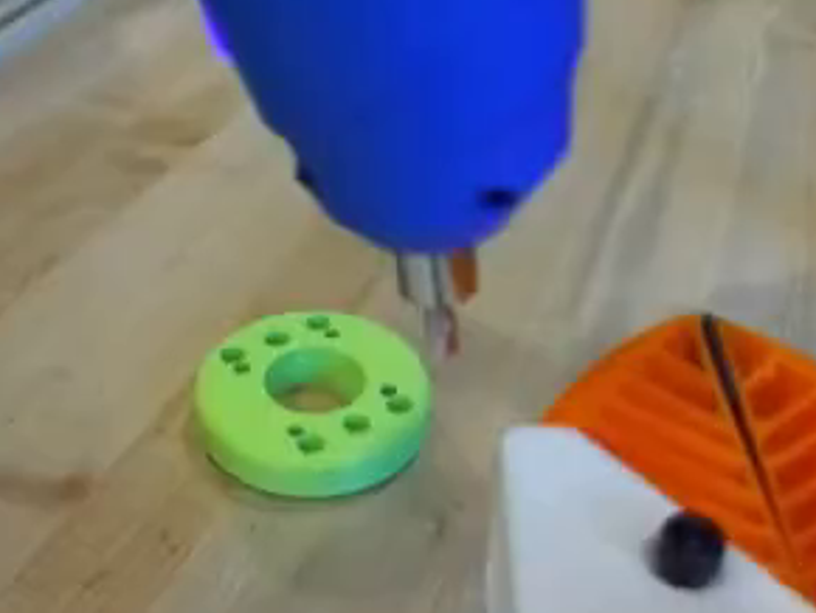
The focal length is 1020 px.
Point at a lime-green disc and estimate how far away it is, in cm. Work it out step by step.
Pixel: (310, 383)
Edge pixels: (195, 404), (429, 404)
Apparent size = 429 - 195 = 234 px
True size: about 8.5 cm
Depth = focal length * true size / apparent size = 1020 * 8.5 / 234 = 37.1 cm
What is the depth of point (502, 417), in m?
0.411
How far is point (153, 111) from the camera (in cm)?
58.6
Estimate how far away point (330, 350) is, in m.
0.403
